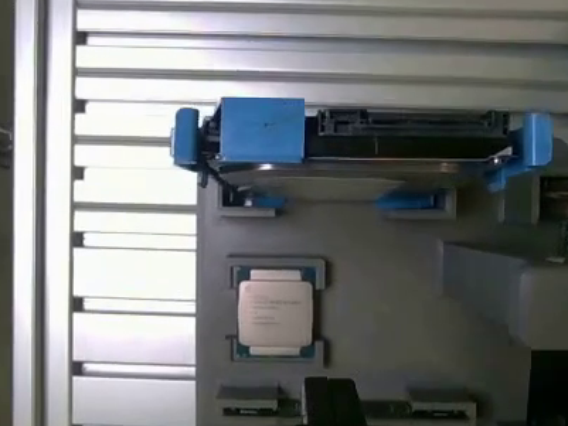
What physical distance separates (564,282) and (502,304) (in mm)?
29

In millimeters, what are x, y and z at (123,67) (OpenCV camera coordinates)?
(-96, -87, 336)

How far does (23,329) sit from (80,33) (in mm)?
182

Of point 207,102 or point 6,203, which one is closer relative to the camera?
point 207,102

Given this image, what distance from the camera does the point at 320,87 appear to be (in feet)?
1.09

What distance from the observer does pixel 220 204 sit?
287mm

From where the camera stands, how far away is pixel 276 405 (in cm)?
30.3

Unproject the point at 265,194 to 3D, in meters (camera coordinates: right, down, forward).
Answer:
(-0.010, -0.010, 0.302)

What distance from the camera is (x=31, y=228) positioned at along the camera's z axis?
33.3 cm

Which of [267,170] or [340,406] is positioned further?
[267,170]

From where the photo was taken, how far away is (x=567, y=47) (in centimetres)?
33.0

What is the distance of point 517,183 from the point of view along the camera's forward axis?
0.30 metres

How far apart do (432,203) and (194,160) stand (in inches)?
6.52

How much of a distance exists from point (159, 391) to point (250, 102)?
0.23 metres

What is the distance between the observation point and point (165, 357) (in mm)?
334

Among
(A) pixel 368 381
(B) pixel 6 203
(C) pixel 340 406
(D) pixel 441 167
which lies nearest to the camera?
(C) pixel 340 406

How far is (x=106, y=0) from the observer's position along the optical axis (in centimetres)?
33.5

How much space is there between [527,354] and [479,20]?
0.647ft

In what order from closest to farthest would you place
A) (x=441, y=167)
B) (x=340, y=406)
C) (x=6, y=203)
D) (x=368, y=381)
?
(x=340, y=406), (x=441, y=167), (x=368, y=381), (x=6, y=203)

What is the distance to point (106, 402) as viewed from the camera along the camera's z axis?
336 mm

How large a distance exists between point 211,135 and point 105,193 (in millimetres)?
175

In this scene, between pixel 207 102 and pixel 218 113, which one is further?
pixel 207 102

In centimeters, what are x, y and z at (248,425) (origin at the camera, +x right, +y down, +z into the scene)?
(-1.9, 11.7, 30.0)
